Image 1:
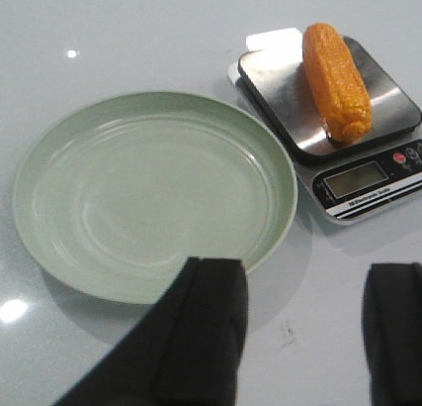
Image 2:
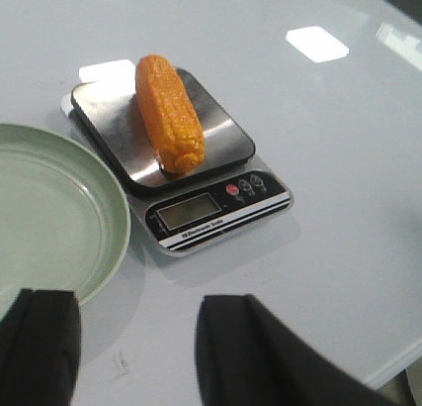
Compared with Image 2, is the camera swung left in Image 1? Yes
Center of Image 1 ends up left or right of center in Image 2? Left
